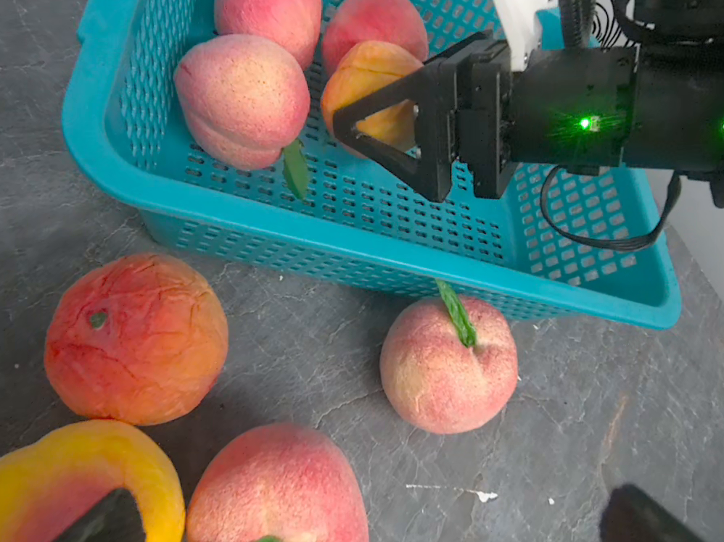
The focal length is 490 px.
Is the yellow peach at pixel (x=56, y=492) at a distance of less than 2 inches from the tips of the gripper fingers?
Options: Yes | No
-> No
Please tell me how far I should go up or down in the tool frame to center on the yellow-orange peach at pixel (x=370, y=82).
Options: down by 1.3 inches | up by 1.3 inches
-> up by 1.3 inches
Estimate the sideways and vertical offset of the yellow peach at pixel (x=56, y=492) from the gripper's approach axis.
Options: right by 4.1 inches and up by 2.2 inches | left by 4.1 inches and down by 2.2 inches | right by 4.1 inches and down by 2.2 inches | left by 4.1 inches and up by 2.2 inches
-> left by 4.1 inches and down by 2.2 inches
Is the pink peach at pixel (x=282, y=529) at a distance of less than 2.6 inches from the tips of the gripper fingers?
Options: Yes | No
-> No
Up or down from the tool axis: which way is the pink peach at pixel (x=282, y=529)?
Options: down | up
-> down
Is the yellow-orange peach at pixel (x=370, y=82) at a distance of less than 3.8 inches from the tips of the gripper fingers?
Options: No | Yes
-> No
